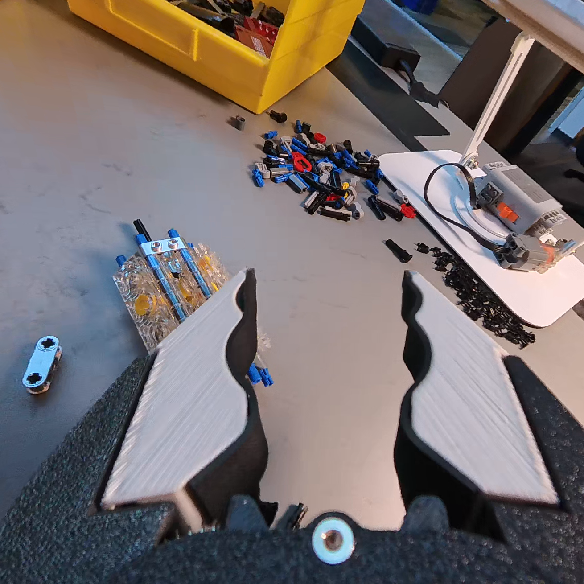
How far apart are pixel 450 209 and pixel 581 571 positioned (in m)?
0.339

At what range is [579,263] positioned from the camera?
354mm

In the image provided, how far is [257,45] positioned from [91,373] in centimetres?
37.0

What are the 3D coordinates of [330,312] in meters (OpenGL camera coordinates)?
(0.026, -0.014, -0.226)

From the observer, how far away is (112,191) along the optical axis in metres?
0.241

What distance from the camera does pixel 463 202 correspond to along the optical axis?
1.147 feet

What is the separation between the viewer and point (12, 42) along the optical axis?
308 mm

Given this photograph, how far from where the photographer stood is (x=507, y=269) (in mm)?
306

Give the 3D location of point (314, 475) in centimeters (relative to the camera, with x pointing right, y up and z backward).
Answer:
(1.2, -8.6, -16.3)

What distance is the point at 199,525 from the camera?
66 mm

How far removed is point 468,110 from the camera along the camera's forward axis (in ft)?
7.189

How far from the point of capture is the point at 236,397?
0.264 ft

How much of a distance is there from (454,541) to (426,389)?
0.034 meters

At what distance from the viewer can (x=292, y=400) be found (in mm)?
183

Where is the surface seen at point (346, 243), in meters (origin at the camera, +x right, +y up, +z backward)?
(0.043, 0.036, -0.273)
